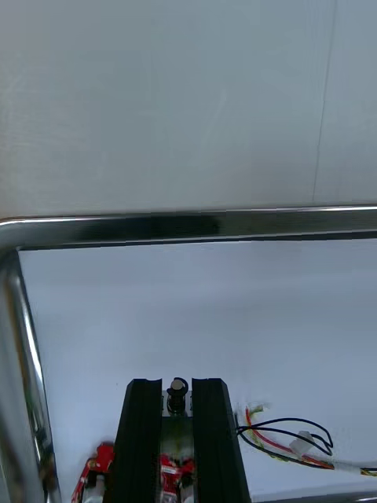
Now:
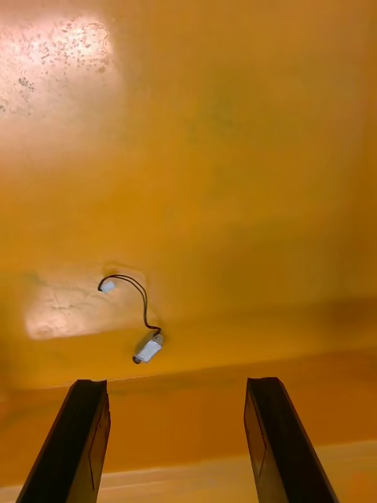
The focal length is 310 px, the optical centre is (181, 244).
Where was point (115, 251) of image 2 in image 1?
out of view
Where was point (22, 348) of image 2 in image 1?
out of view
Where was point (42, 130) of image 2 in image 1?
out of view
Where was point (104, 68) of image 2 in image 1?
out of view
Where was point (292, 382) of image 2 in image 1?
out of view
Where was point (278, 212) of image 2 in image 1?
out of view
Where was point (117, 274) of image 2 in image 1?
out of view
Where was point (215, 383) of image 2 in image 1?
out of view
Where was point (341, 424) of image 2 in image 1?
out of view
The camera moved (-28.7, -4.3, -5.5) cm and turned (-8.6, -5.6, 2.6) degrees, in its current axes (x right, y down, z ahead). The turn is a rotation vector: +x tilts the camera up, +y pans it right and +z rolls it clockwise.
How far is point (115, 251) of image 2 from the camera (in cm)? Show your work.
Same point in image 1: out of view, so can't triangulate
Depth ≈ 19.5 cm
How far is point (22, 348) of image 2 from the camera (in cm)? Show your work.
Same point in image 1: out of view, so can't triangulate
Depth ≈ 22.4 cm
